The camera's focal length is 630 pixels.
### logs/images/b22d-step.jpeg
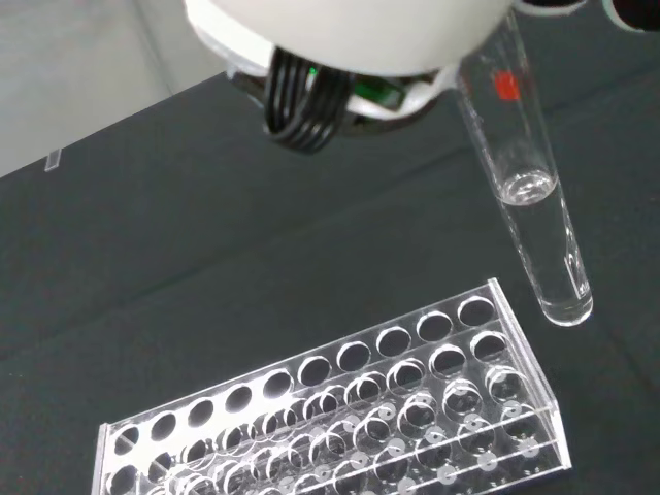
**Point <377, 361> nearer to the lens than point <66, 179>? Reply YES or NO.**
YES

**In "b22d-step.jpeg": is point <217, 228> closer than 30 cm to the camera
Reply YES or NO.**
NO

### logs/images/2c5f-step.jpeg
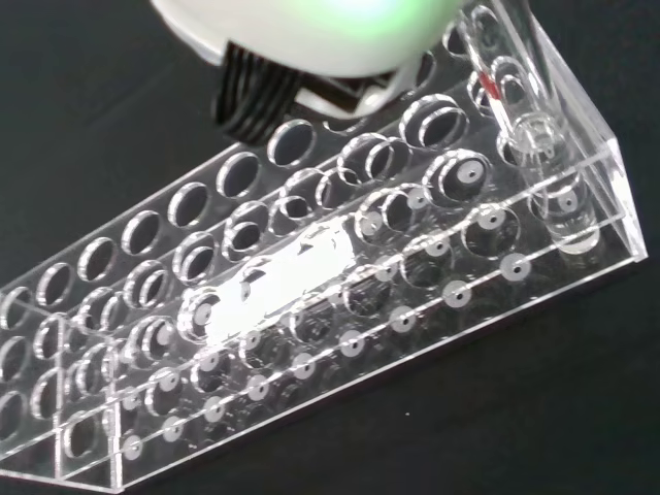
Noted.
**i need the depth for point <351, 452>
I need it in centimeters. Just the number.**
24.3

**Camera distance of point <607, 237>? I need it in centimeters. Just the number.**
23.0

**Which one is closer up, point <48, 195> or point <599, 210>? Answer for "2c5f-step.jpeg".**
point <599, 210>

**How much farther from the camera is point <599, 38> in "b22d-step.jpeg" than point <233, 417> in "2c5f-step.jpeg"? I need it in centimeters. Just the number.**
30.4

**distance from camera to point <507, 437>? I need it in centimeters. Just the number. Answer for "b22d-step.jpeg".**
33.2

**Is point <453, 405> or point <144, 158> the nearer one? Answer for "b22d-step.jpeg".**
point <453, 405>

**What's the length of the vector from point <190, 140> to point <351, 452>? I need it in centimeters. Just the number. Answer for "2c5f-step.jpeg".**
21.5

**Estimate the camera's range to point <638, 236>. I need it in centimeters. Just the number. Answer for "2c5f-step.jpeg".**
22.0

